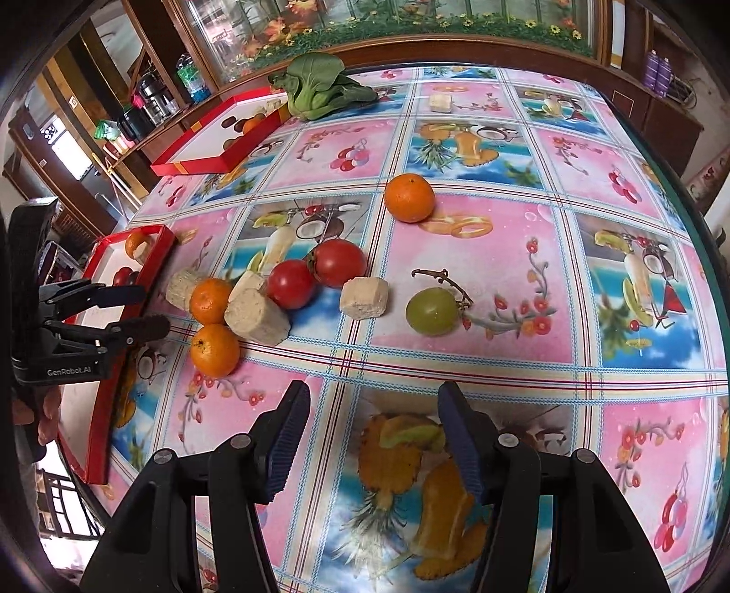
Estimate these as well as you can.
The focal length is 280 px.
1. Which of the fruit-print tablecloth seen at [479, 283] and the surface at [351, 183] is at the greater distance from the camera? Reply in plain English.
My answer is the surface at [351, 183].
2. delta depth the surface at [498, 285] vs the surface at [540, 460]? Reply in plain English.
The surface at [498, 285] is 0.095 metres farther back.
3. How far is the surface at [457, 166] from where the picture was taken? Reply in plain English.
It's 0.219 metres away.
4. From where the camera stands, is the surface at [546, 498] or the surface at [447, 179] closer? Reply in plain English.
Looks like the surface at [546, 498].
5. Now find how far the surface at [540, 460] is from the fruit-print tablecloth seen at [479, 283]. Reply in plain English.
My estimate is 0.118 metres.
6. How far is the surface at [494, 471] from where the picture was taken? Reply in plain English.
The surface at [494, 471] sits about 0.066 metres away.
